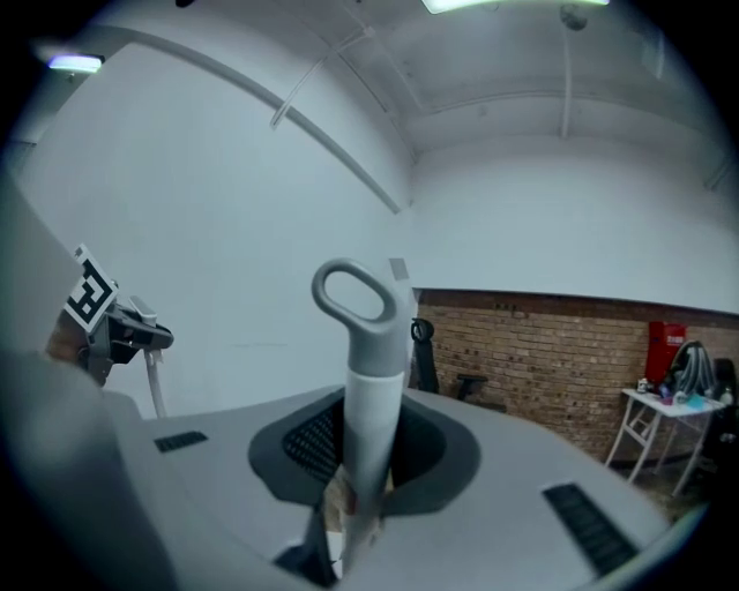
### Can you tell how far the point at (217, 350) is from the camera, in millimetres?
550

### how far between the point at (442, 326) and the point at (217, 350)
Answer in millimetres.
1608

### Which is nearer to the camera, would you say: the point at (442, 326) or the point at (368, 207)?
point at (368, 207)

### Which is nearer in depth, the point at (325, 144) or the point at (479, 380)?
point at (325, 144)

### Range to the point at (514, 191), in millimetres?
1129

